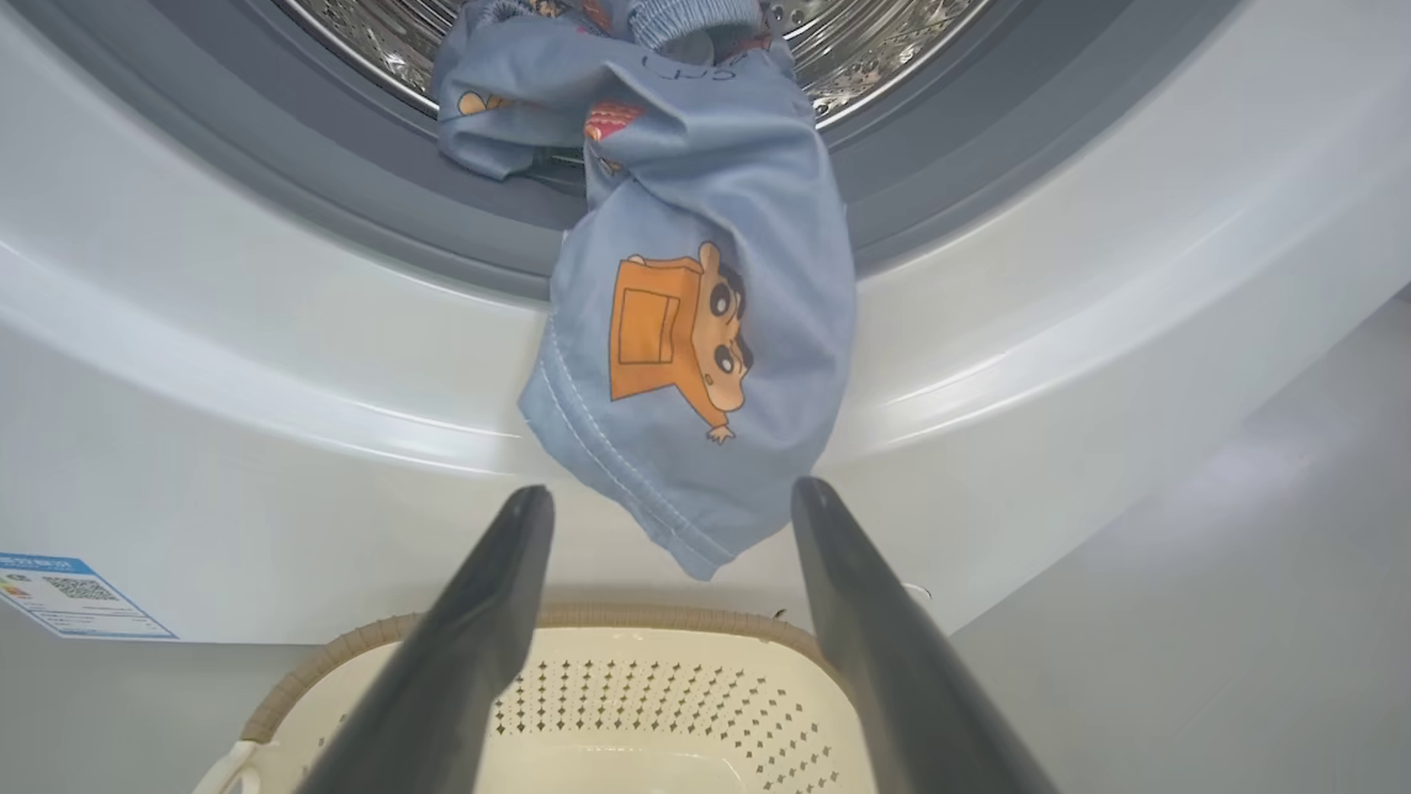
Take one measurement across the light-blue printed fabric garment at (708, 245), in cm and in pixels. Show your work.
Physical size ~ 8.4 cm
Edges: (551, 294), (842, 205)
Size in the image = sqrt((842 - 551)**2 + (294 - 205)**2) = 304 px
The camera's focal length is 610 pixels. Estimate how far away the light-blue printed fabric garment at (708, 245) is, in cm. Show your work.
Distance from the camera = focal length * physical size / size in the image = 610 * 8.4 / 304 = 16.9 cm
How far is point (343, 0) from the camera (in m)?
0.22
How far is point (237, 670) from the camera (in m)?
0.38
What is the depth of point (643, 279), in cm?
16.7
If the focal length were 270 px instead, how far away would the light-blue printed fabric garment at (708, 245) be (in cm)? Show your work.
Distance from the camera = focal length * physical size / size in the image = 270 * 8.4 / 304 = 7.5 cm
